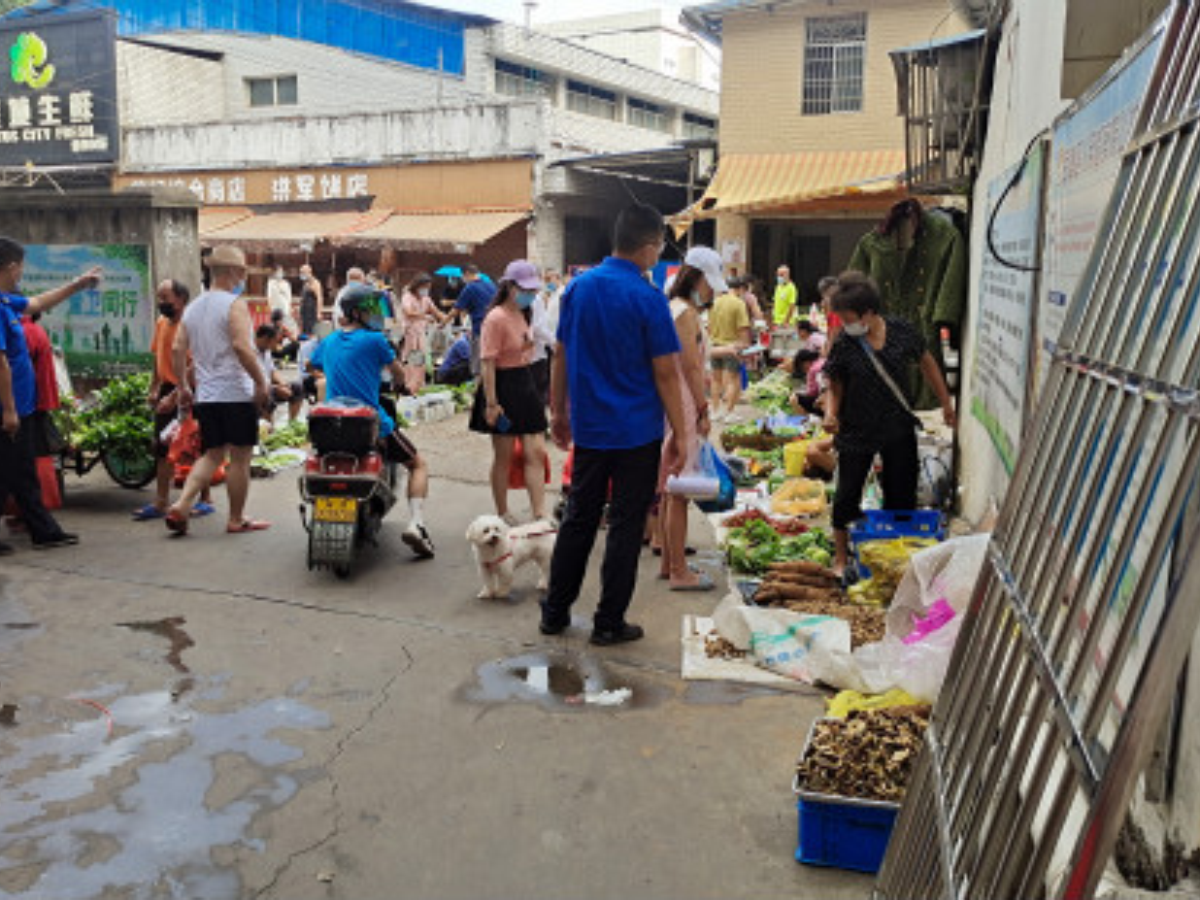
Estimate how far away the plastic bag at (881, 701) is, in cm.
428.9
